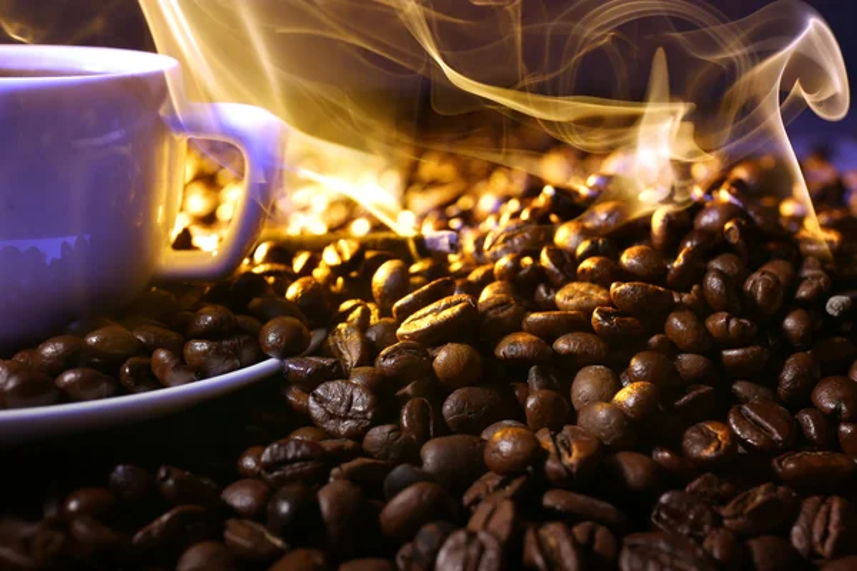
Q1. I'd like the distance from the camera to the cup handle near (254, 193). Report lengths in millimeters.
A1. 212 millimeters

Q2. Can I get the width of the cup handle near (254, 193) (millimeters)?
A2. 20 millimeters

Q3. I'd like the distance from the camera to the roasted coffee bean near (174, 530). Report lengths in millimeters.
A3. 166 millimeters

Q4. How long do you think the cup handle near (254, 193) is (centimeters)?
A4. 2.9 centimeters

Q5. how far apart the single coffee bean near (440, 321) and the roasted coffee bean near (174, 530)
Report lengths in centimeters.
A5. 5.5 centimeters

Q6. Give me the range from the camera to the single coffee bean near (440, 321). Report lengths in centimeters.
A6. 20.0 centimeters

